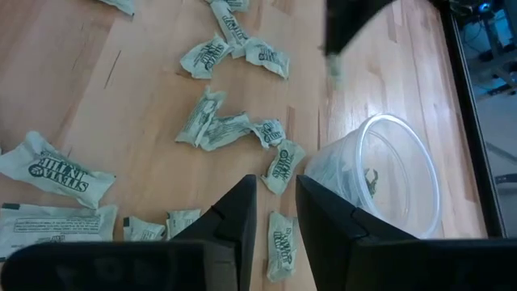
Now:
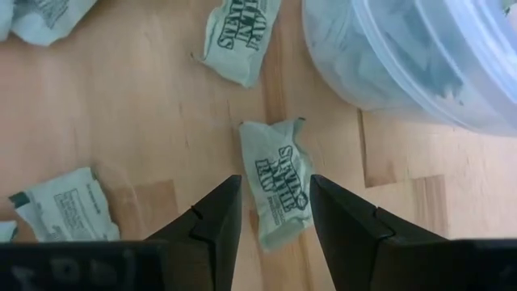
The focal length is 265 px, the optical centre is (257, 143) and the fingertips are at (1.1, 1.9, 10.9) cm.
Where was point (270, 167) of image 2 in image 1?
[280, 236]
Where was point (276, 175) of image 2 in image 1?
[281, 241]
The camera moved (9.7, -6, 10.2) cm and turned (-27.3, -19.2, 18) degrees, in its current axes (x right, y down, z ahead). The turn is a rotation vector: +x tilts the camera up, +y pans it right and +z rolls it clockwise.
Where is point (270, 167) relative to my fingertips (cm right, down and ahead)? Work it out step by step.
Same point in image 1: (280, 236)
Lens distortion: small
Without the rotation = (280, 236) rotated by (27.3, 19.2, -18) degrees = (383, 82)
Parallax in x = 383 − 270 = 113 px
Pixels from centre = 383 − 257 = 126 px
Depth = (focal length × move right − pixels from centre × move ahead) / parallax = (265 × 9.7 − 126 × 10.2) / 113 = (2570.5 − 1285.2) / 113 = 1285.3 / 113 = 11.4 cm
Right of the camera = (x − centre x) × depth / focal length = (270 − 257) × 11.4 / 265 = 0.6 cm
Down from the camera = (y − centre y) × depth / focal length = (167 − 143) × 11.4 / 265 = 1.0 cm
Offset = (right, down, depth) − fingertips = (0.6, 1.0, 11.4) − (1.1, 1.9, 10.9) = (-0.5, -0.9, 0.5) cm
Between the fingers? maybe
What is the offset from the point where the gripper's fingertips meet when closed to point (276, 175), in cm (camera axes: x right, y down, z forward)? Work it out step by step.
Same point in image 1: (281, 241)
Lens distortion: small
Without the rotation = (281, 241) rotated by (27.3, 19.2, -18) degrees = (385, 87)
Parallax in x = 385 − 276 = 109 px
Pixels from centre = 385 − 257 = 128 px
Depth = (focal length × move right − pixels from centre × move ahead) / parallax = (265 × 9.7 − 128 × 10.2) / 109 = (2570.5 − 1305.6) / 109 = 1264.9 / 109 = 11.6 cm
Right of the camera = (x − centre x) × depth / focal length = (276 − 257) × 11.6 / 265 = 0.8 cm
Down from the camera = (y − centre y) × depth / focal length = (175 − 143) × 11.6 / 265 = 1.4 cm
Offset = (right, down, depth) − fingertips = (0.8, 1.4, 11.6) − (1.1, 1.9, 10.9) = (-0.3, -0.5, 0.7) cm
Between the fingers? maybe
